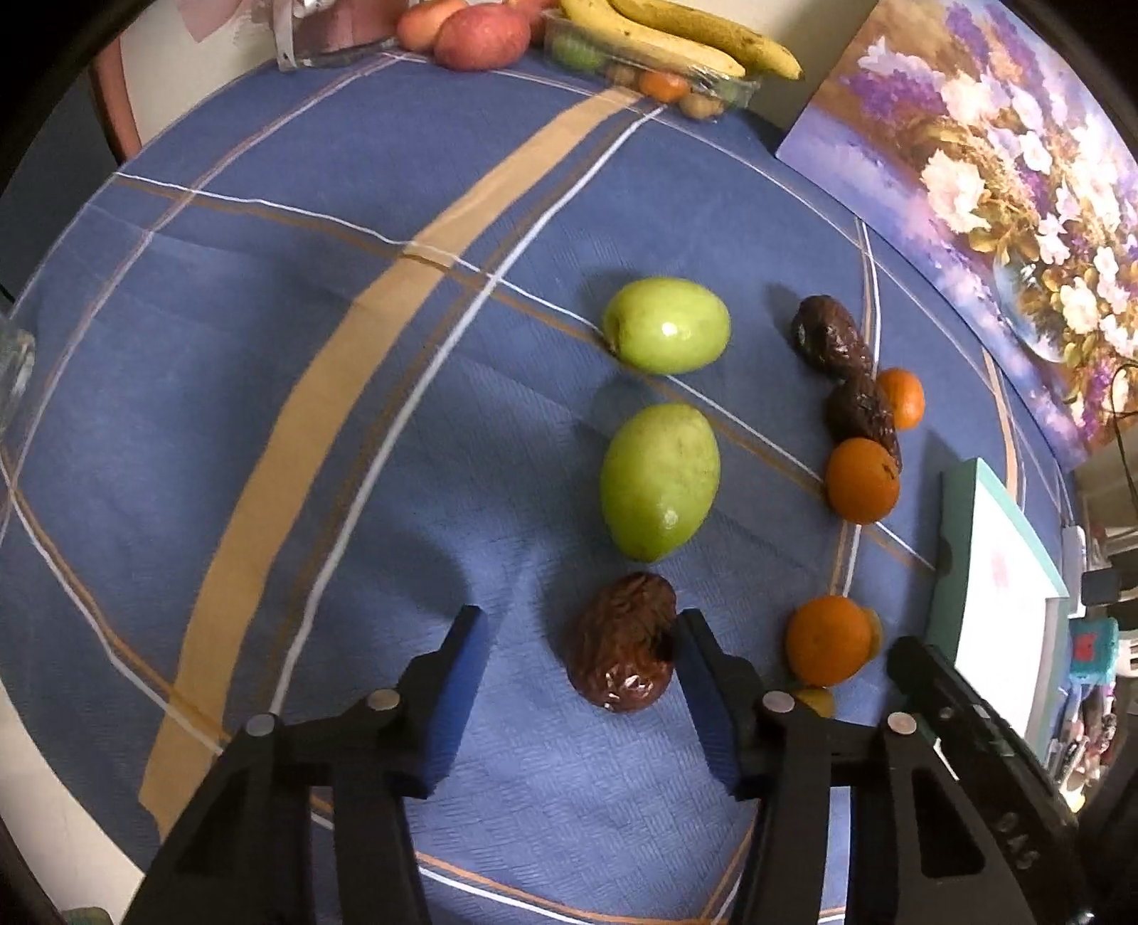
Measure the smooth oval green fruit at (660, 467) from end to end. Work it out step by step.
True size: about 4.7 cm
Edges: (660, 405), (660, 557)
Size in the image = 557 - 405 = 152 px
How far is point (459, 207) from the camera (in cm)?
16.6
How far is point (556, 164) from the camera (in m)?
0.186
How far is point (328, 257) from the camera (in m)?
0.146
